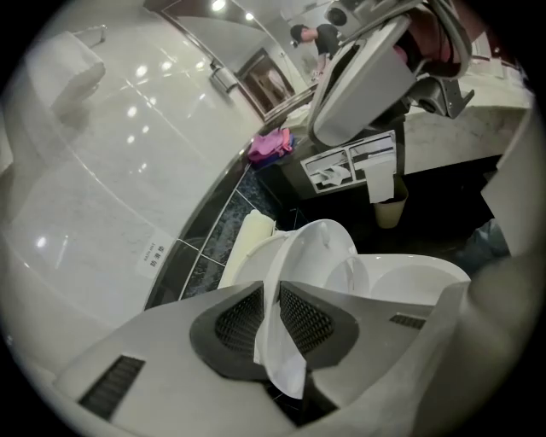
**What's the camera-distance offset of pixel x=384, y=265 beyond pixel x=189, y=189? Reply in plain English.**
0.066 m more distance.

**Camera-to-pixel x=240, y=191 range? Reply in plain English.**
0.428 m.

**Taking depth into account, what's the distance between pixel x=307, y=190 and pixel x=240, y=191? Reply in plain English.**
0.268 m

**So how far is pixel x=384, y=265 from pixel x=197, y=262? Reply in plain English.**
Just about 0.587 m.

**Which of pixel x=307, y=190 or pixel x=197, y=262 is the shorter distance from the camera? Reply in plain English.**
Pixel x=197, y=262 is closer.

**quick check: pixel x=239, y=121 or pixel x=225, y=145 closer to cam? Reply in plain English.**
Pixel x=225, y=145 is the nearer one.

